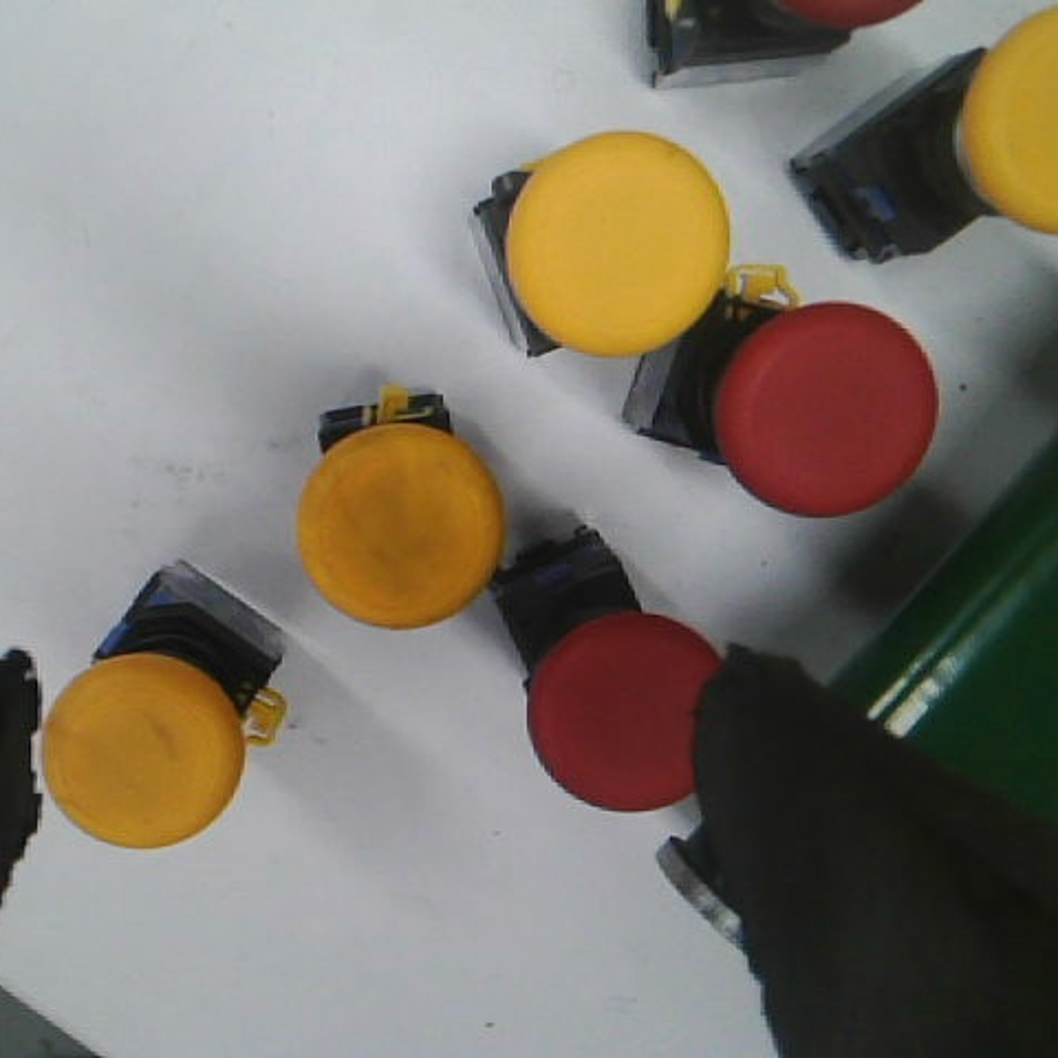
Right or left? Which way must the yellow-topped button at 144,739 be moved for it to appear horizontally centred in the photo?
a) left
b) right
b

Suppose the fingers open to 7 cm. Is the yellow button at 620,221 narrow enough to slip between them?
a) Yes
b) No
a

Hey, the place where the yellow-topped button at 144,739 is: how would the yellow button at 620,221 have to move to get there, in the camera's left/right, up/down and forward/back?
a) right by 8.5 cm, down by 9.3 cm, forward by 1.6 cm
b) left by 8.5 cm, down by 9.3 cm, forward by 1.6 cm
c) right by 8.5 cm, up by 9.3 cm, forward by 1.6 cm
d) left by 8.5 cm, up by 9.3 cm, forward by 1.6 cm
b

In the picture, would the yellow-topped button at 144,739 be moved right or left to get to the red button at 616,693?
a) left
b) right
b

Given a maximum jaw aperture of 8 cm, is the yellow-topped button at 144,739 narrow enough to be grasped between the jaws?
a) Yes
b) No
a

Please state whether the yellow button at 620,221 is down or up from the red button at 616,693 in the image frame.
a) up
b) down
a

